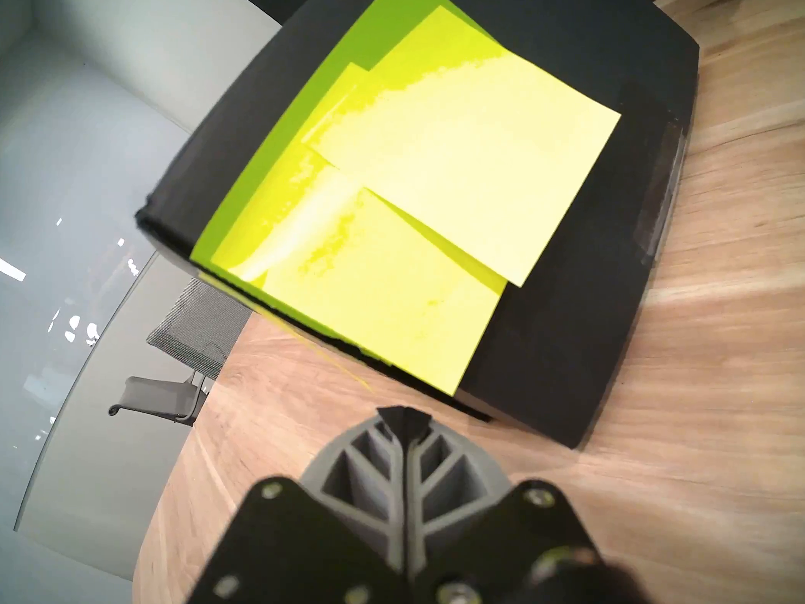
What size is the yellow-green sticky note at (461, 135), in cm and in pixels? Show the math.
Real size ≈ 7.6 cm
Edges: (366, 77), (571, 201)
Size in the image = √((571 − 366)² + (201 − 77)²) = 240 px
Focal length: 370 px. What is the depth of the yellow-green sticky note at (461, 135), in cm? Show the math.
Distance from the camera = focal length × real size / size in the image = 370 × 7.6 / 240 = 11.7 cm
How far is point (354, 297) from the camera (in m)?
0.105
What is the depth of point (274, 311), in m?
0.108
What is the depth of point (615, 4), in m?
0.143
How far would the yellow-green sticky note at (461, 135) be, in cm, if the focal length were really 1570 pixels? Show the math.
Distance from the camera = focal length × real size / size in the image = 1570 × 7.6 / 240 = 49.7 cm
